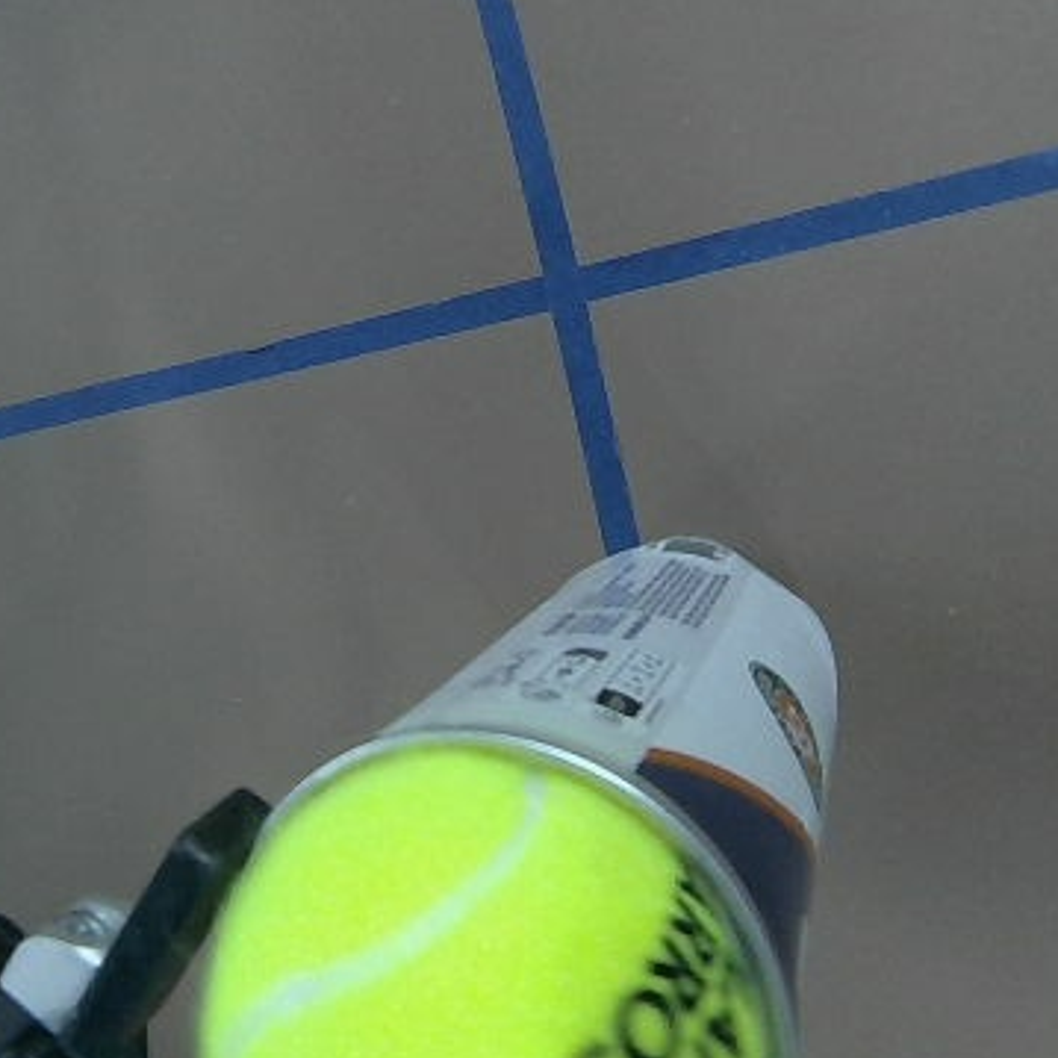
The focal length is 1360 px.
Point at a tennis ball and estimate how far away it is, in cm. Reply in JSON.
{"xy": [378, 912], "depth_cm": 15.2}
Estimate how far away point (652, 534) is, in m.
0.37
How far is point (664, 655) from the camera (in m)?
0.23
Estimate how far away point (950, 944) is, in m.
0.35
